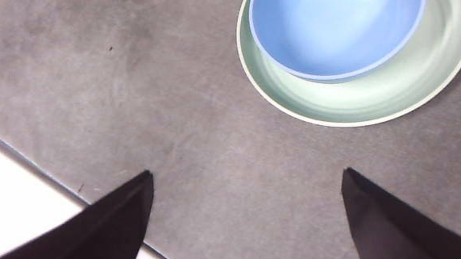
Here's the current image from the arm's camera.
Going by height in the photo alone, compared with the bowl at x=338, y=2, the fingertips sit lower.
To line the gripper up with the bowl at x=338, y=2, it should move 8.8 centimetres to the right and 2.7 centimetres up.
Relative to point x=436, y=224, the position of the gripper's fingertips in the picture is higher.
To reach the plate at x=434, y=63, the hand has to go right.
